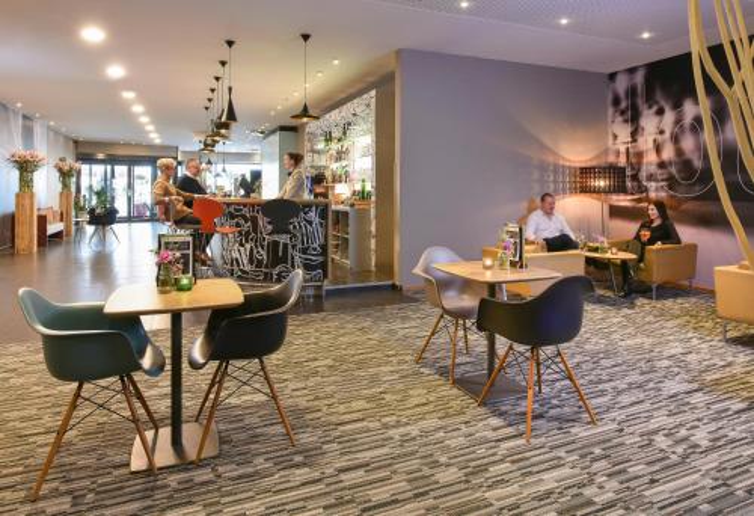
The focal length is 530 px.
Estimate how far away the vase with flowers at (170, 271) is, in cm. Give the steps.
Opposite edges: (166, 249), (166, 292)
True size ~ 23.4 cm
Size in the image = 292 - 249 = 43 px
Depth = focal length * true size / size in the image = 530 * 23.4 / 43 = 288.4 cm
